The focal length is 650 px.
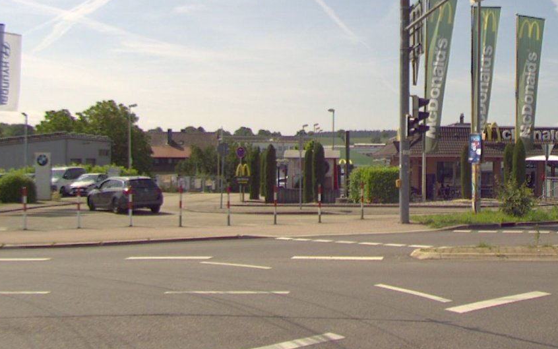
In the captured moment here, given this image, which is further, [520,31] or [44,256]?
[520,31]

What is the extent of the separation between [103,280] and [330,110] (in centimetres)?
4844

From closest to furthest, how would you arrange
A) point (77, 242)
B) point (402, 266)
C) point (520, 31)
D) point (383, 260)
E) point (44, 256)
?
point (402, 266)
point (383, 260)
point (44, 256)
point (77, 242)
point (520, 31)

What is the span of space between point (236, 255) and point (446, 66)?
18.7 metres

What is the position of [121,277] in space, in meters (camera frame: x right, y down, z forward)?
(-2.24, 1.45, 10.19)

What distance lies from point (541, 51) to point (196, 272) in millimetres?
26451

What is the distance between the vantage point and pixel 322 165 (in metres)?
31.1

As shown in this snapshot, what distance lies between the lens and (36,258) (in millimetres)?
13348

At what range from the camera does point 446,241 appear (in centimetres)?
1353

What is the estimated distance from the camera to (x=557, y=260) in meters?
10.2

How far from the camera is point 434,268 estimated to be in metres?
9.78

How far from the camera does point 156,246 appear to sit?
1487 centimetres

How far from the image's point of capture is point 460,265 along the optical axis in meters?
9.99

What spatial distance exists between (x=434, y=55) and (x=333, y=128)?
29147mm

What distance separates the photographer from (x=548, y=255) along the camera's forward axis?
34.3 ft

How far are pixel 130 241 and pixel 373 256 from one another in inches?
255

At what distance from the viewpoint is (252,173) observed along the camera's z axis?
126 ft

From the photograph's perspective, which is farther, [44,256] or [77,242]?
[77,242]

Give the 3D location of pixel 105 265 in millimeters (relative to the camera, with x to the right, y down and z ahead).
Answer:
(-2821, 1471, 11722)

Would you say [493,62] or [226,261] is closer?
[226,261]

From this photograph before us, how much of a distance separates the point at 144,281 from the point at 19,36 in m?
27.7

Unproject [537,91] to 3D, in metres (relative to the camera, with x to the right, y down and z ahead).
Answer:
(12.85, -4.00, 31.02)

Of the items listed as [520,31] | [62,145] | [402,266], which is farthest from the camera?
[62,145]
